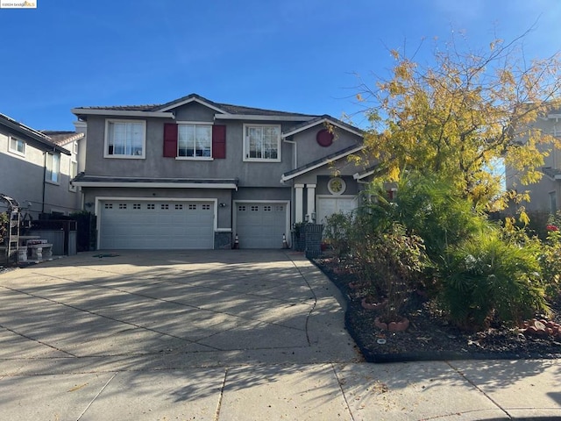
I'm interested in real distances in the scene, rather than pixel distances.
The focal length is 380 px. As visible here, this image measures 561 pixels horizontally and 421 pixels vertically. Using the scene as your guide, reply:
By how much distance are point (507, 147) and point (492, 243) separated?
4498 mm

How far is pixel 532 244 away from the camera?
5719 mm

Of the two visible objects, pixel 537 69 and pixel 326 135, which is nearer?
pixel 537 69

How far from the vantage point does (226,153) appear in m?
17.3

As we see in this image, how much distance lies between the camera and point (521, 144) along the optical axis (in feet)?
29.7

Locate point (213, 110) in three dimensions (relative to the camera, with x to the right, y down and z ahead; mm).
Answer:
(-3059, -4539, 17406)

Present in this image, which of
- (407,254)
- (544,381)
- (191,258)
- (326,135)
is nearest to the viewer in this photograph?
(544,381)

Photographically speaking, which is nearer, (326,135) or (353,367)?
(353,367)

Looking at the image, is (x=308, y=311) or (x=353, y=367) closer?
(x=353, y=367)

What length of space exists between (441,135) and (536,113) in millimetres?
2252

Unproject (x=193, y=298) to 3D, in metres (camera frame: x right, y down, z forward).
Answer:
(-1.64, 1.66, 7.19)

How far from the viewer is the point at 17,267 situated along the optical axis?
1098cm

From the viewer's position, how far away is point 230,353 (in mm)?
4695

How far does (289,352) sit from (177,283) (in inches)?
176

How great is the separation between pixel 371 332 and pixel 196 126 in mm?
14384

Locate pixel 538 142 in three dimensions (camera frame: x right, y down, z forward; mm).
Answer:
(6216, -1636, 9188)

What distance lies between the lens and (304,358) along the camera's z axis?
452 cm

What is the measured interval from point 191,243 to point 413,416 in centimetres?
1461

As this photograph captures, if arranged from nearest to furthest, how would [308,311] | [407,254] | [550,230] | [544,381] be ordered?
[544,381], [407,254], [308,311], [550,230]

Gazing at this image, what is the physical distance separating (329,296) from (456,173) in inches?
158

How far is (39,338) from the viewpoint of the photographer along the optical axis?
5.24 meters

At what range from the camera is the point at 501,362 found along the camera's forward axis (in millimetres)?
4359

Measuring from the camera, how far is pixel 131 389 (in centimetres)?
374
